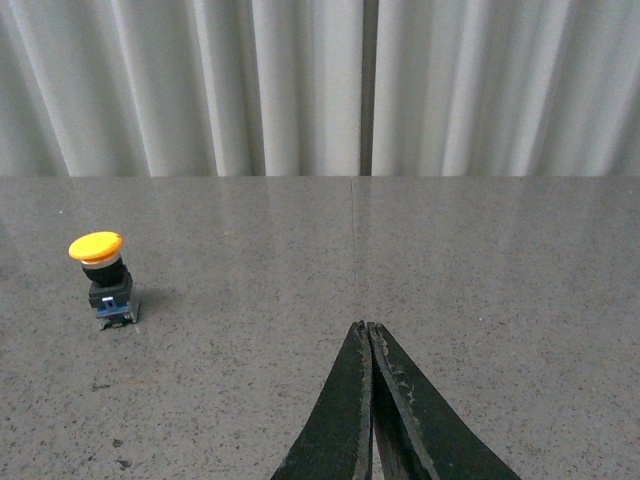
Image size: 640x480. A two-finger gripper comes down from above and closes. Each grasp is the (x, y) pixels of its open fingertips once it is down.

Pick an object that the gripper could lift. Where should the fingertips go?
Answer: [[65, 286], [143, 263]]

